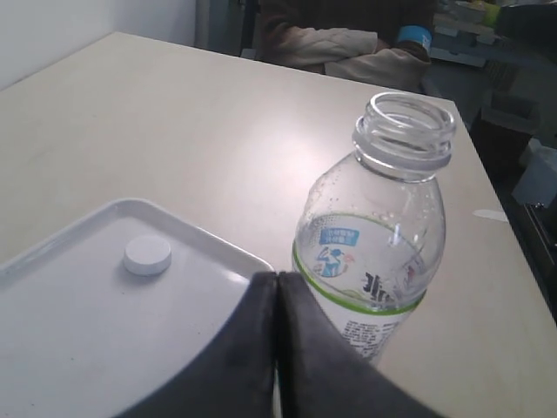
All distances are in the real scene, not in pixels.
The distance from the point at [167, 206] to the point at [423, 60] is 826 millimetres.
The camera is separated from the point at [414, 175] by 179 millimetres.
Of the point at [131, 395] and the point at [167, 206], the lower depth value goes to the point at [131, 395].
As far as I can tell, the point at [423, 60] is 1043 millimetres from the camera.
